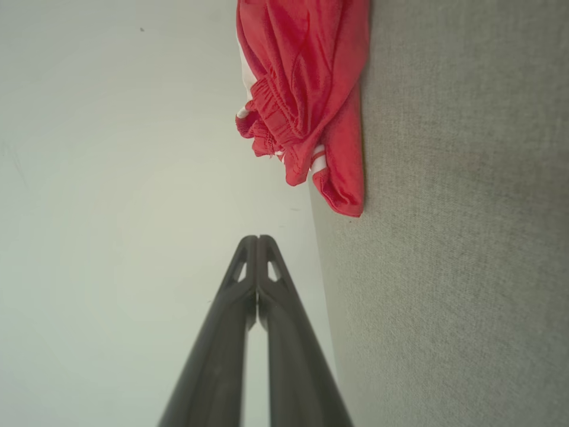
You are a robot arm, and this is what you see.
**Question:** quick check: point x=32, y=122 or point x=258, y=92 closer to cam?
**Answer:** Point x=258, y=92

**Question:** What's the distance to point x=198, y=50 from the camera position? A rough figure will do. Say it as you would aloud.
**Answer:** Forty-seven centimetres

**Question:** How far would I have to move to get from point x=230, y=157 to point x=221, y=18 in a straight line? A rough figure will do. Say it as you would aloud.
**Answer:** Twenty-three centimetres

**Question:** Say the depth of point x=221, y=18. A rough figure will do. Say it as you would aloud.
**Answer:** Forty-six centimetres

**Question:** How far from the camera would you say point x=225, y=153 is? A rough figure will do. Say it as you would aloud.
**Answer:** Fifty-four centimetres

